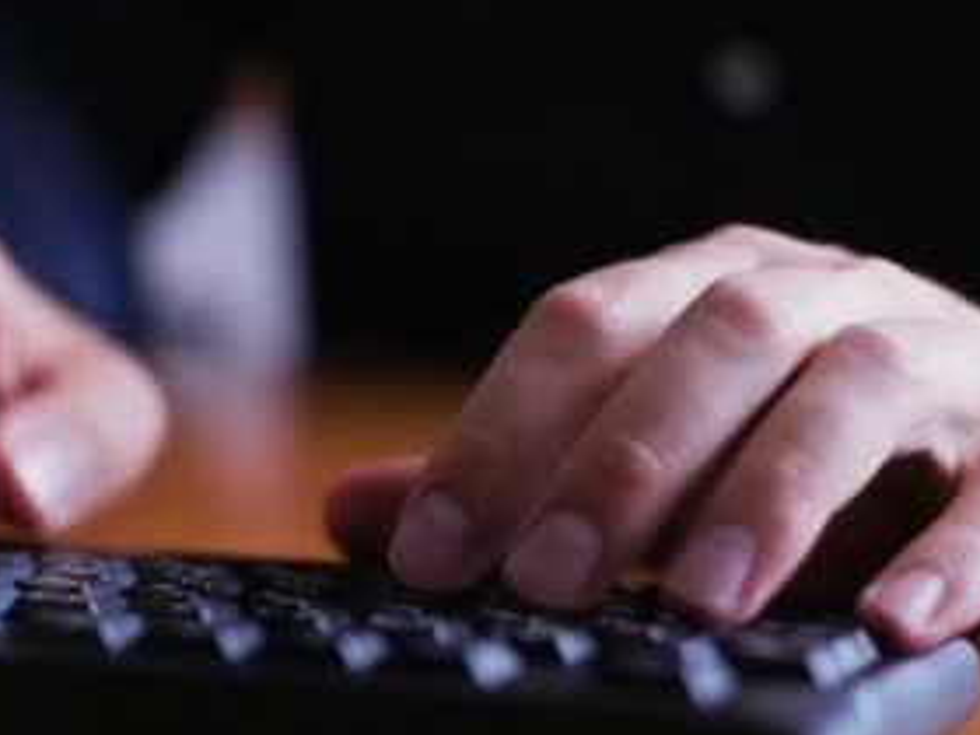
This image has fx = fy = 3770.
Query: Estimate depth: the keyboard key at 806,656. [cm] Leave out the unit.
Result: 45.9
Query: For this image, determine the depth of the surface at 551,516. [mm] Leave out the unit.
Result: 512
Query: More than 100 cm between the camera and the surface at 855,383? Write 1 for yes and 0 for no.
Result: 0
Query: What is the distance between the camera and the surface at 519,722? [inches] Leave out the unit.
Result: 17.6
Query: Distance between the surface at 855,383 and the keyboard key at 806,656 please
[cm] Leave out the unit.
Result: 7.8
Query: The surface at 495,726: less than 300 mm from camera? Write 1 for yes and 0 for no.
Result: 0
